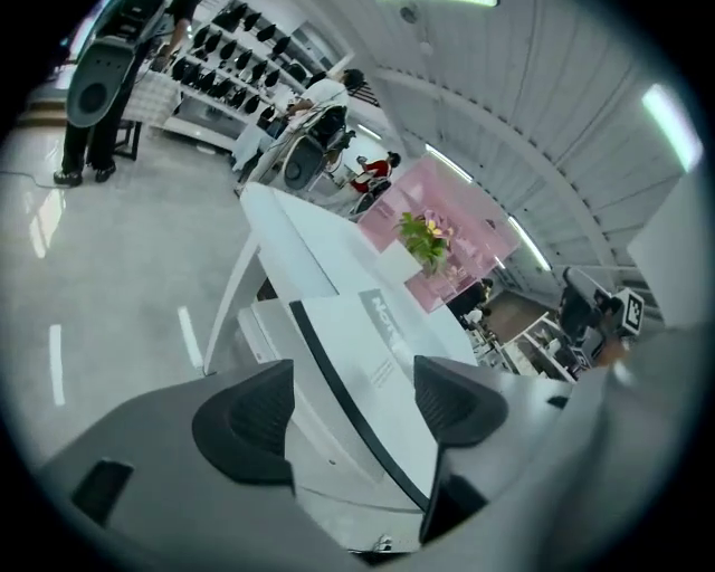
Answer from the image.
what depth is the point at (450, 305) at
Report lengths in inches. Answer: 128.5 inches.
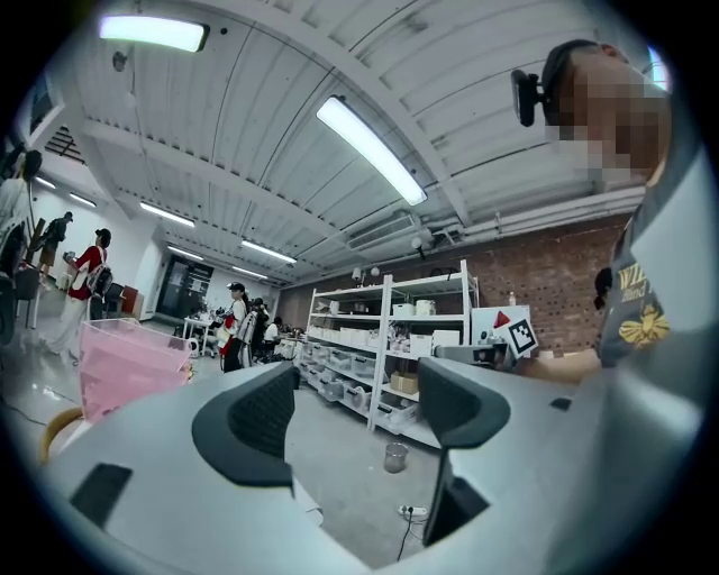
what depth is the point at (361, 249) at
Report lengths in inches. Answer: 116.3 inches.
